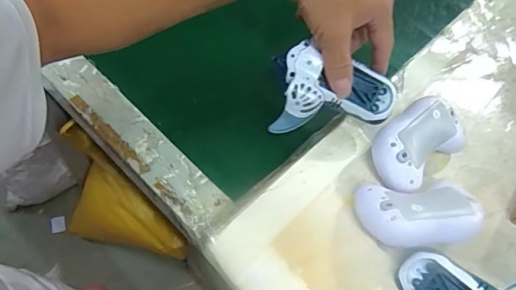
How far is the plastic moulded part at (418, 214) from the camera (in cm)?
39.5
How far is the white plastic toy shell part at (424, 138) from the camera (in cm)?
42.8
